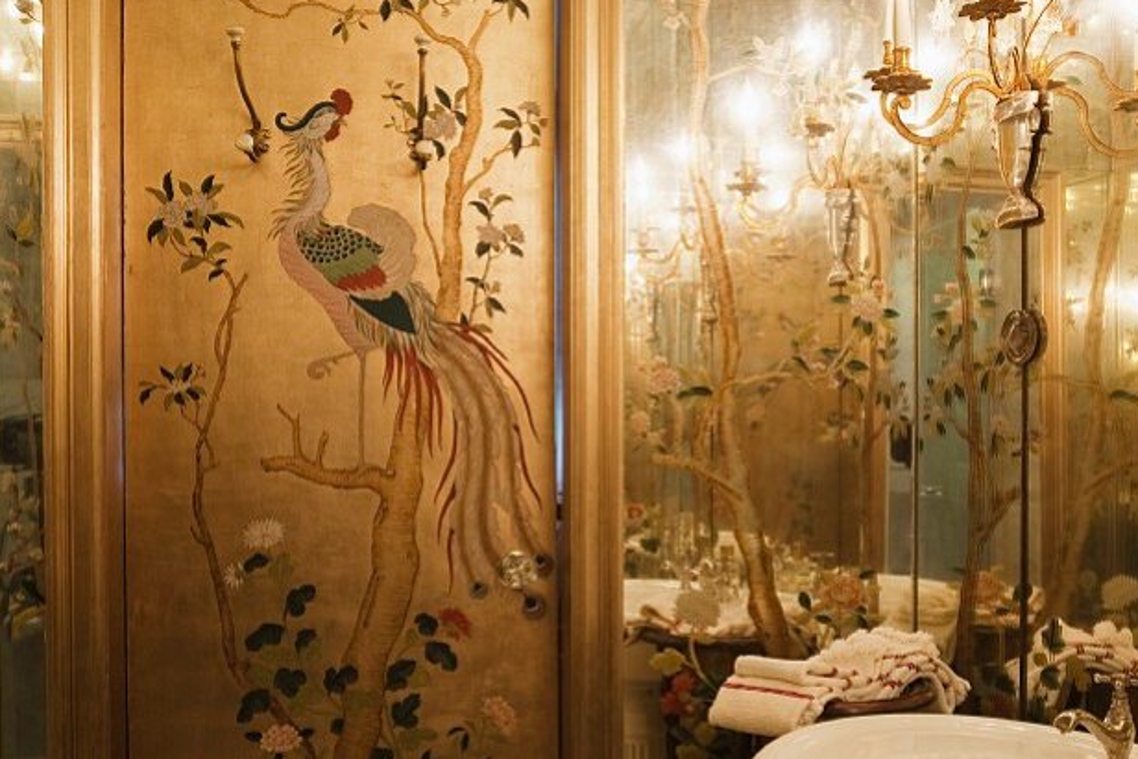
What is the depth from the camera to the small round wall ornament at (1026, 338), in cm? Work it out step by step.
Edge pixels: (1023, 306), (1023, 369)
True span across the line of sight ≈ 10.1 cm
Span in the image = 369 - 306 = 63 px
Focal length ≈ 1100 px
Distance = focal length · true span / span in the image = 1100 · 10.1 / 63 = 176.3 cm
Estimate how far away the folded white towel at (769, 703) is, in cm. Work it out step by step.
Edge pixels: (716, 694), (818, 712)
True span across the line of sight ≈ 15.7 cm
Span in the image = √((818 - 716)² + (712 - 694)²) = 104 px
Distance = focal length · true span / span in the image = 1100 · 15.7 / 104 = 166.1 cm
